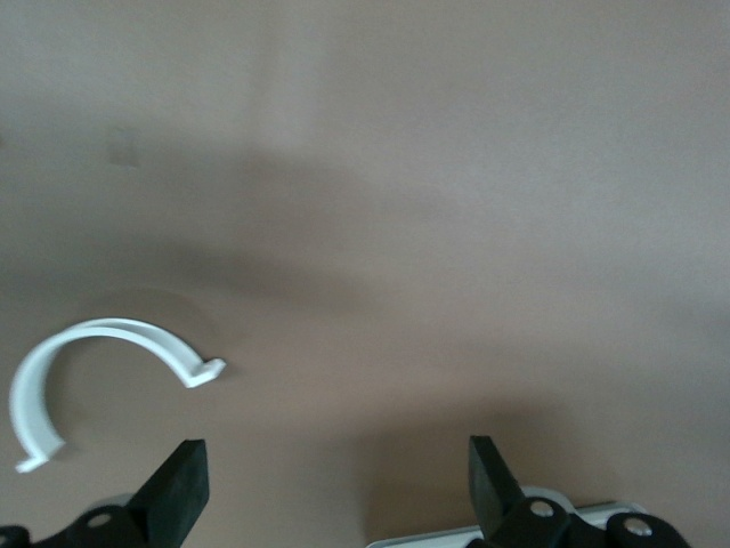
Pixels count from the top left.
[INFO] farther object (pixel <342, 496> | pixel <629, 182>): pixel <342, 496>
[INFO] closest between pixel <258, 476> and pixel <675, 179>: pixel <675, 179>
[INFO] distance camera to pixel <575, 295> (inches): 15.3
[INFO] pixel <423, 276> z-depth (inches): 14.9
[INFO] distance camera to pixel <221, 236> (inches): 14.3
